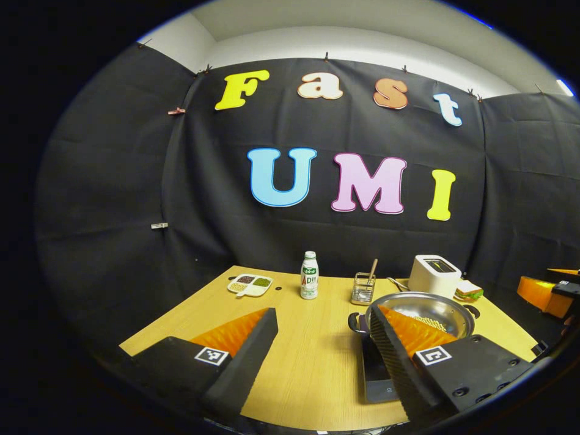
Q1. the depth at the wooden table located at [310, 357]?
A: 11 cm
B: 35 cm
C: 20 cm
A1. B

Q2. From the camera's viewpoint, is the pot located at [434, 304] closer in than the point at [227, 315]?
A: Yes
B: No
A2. A

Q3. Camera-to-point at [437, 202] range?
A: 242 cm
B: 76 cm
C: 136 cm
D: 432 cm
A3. B

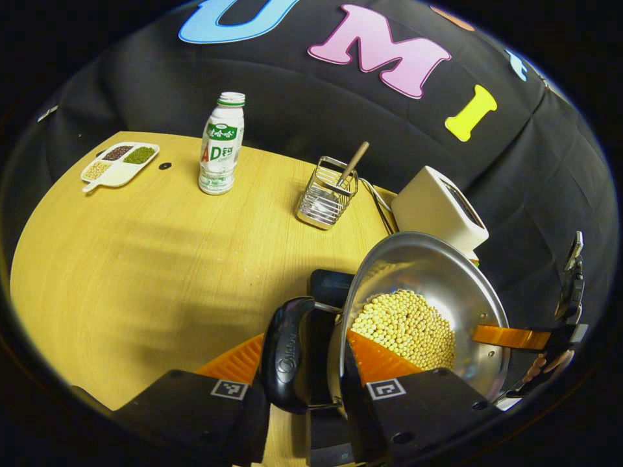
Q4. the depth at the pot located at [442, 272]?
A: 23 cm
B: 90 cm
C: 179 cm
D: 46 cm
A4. A

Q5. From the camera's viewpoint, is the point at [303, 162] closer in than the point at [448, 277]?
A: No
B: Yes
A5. A

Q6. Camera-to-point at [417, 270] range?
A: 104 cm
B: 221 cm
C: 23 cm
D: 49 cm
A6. C

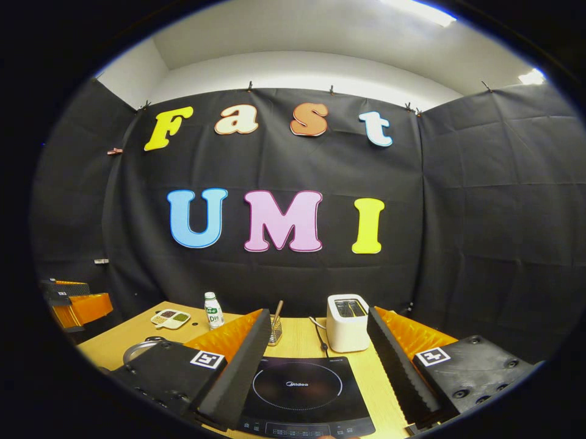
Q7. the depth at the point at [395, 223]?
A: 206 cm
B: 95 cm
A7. B

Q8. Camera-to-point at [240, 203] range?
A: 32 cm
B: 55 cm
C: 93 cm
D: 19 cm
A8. C

